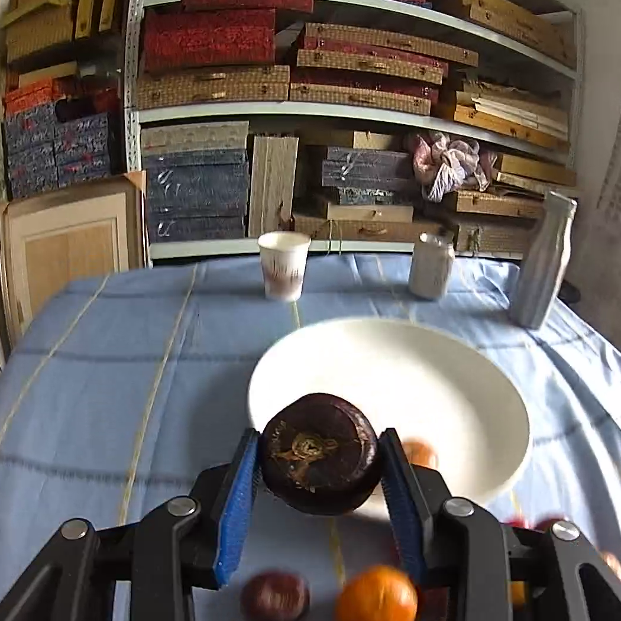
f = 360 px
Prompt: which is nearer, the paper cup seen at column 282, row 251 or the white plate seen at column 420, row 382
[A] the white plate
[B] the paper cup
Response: [A]

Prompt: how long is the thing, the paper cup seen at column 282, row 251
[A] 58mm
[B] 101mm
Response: [B]

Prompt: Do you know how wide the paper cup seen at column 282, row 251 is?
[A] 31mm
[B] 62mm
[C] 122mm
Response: [B]

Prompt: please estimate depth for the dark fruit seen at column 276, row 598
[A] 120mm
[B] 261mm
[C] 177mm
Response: [C]

